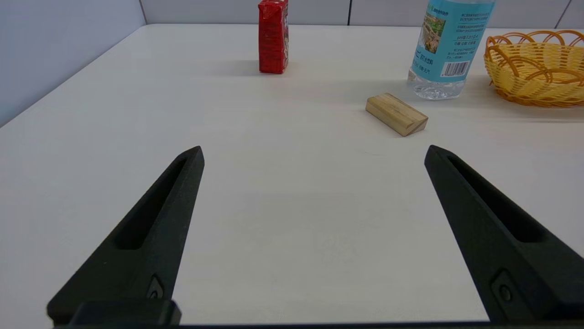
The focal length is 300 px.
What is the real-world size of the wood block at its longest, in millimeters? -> approx. 66mm
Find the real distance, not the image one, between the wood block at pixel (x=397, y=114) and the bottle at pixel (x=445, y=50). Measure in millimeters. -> approx. 96mm
